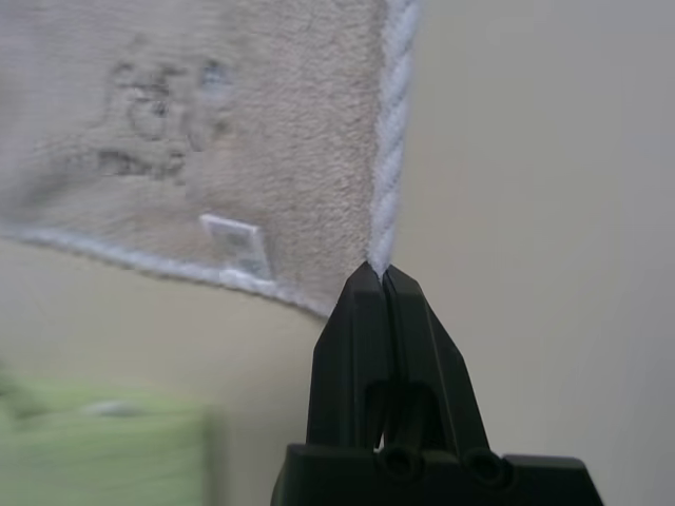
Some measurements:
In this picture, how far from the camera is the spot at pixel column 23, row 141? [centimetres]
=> 17.7 cm.
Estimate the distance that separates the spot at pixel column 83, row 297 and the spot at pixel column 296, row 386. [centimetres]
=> 10.6 cm.
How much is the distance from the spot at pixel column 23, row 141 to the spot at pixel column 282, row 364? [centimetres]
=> 14.7 cm.
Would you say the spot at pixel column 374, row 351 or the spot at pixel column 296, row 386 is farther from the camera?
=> The spot at pixel column 296, row 386.
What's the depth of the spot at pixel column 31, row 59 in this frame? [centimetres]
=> 17.3 cm.
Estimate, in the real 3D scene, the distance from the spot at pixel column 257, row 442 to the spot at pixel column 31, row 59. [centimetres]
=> 19.2 cm.
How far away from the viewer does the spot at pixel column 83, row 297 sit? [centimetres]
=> 19.0 cm.
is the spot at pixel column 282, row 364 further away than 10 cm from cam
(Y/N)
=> Y.
